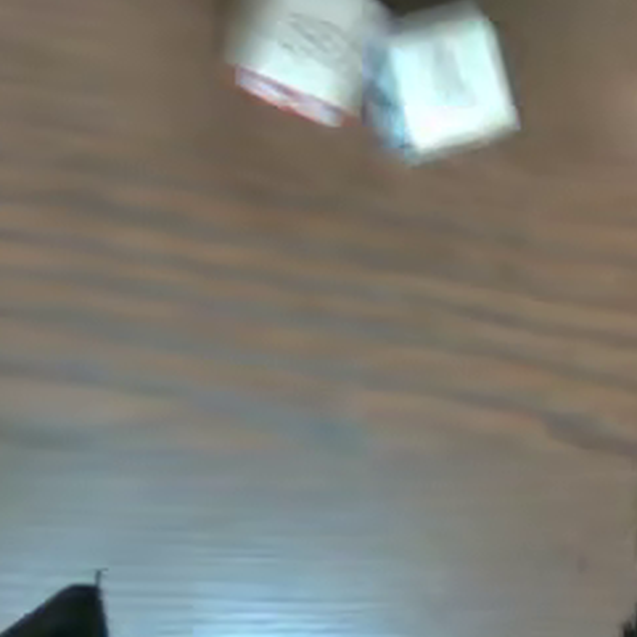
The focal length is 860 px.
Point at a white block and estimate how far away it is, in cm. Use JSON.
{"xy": [313, 22], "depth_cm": 22.4}
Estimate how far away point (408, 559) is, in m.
0.270
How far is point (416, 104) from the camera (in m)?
0.230
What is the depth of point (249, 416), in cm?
25.8
